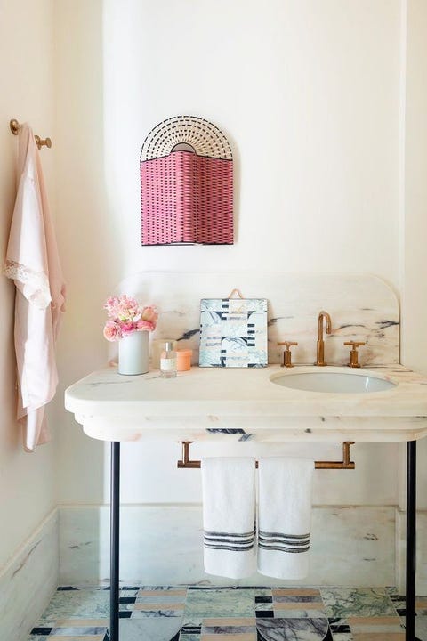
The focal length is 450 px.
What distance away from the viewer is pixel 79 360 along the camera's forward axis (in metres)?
1.86

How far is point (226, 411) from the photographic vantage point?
1.23m

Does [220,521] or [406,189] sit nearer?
[220,521]

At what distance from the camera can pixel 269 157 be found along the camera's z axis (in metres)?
1.83

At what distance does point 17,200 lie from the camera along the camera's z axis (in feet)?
4.76

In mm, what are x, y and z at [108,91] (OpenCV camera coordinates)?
(-427, -928, 1823)

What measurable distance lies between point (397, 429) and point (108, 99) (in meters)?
1.63

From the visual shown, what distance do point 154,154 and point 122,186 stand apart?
0.60 ft

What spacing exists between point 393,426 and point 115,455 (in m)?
0.83

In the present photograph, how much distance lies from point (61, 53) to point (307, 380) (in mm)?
1620

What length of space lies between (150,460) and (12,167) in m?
1.21

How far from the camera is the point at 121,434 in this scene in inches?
49.9

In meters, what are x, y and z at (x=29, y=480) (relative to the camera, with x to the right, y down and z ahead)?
(-0.67, 0.58, 1.64)

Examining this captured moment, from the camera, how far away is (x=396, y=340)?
1806 millimetres

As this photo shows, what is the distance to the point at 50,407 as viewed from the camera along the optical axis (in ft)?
6.00

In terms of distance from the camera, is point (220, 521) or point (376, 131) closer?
point (220, 521)

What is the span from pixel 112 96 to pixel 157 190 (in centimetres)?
44

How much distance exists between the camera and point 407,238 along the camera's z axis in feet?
5.86

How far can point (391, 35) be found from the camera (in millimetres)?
1788

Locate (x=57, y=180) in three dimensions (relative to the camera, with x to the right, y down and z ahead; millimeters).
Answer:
(-638, -573, 1841)
